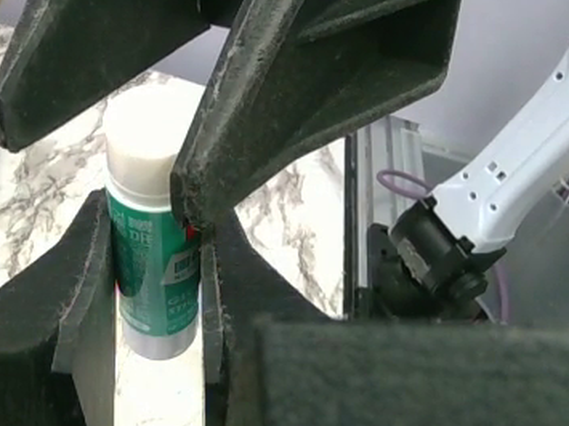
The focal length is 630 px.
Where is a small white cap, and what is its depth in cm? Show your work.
Position in the image: (146, 124)
Edges: (103, 122), (179, 147)
Apparent span = sqrt((179 - 103)^2 + (147 - 122)^2) = 80 px
Real span: about 1.4 cm
Distance = focal length * real span / apparent span = 630 * 1.4 / 80 = 11.0 cm
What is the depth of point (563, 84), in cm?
45.5
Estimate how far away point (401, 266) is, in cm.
60.6
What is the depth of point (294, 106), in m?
0.12
